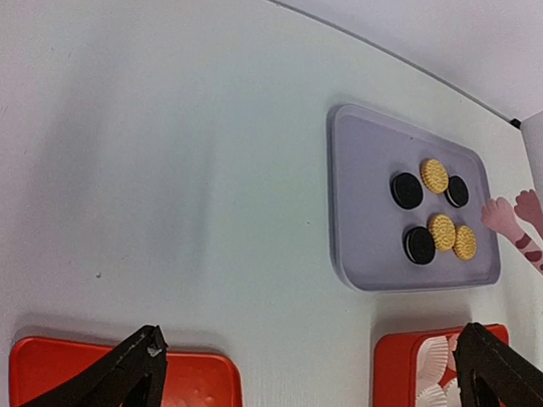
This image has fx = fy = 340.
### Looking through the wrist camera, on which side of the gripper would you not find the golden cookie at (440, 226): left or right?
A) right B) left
B

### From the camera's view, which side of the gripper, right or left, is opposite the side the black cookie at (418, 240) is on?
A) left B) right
A

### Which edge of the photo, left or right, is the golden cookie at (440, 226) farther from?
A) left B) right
A

